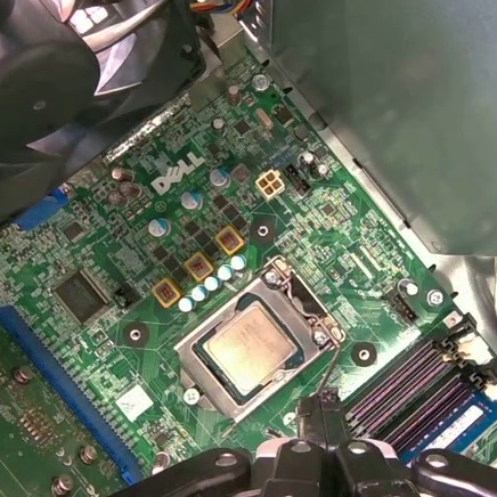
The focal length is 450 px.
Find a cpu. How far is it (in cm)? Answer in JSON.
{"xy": [250, 348], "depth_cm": 20.3}
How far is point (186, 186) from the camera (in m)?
0.210
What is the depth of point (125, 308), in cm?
20.2
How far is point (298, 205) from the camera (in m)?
0.214
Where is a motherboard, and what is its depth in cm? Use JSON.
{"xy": [154, 292], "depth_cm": 19.9}
